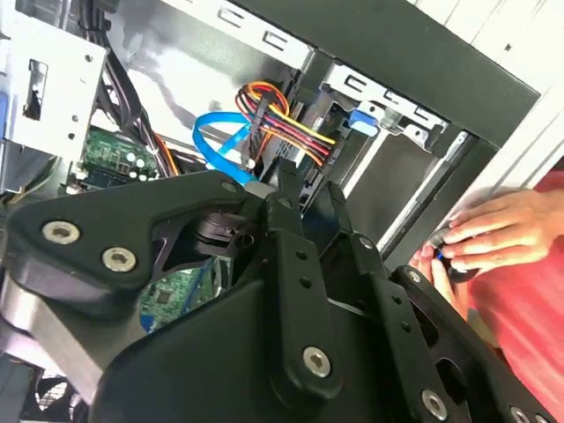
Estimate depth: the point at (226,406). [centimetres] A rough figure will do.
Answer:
6 centimetres
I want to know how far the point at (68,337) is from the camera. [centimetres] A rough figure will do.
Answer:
6 centimetres
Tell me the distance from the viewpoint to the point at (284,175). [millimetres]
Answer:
137 millimetres
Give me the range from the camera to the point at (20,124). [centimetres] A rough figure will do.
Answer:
17 centimetres
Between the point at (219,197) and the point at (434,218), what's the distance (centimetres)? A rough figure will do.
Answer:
18 centimetres
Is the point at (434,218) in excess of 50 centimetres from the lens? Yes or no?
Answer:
no
